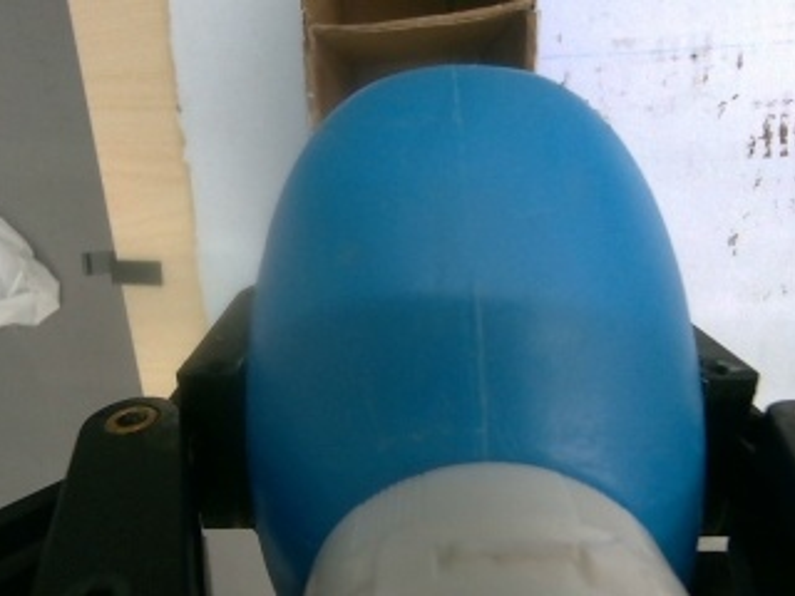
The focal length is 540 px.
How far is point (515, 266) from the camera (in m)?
0.07
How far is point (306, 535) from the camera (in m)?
0.07
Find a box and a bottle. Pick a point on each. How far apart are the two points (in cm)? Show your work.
Box: pixel (421, 31), depth ≈ 23.6 cm
Bottle: pixel (475, 286), depth ≈ 6.4 cm
Gap across the image ≈ 11.6 cm
Depth gap = 23.6 - 6.4 = 17.2 cm
Distance = sqrt(gap across the image^2 + depth gap^2) = sqrt(11.6^2 + 17.2^2) = 20.7 cm
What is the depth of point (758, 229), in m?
0.40
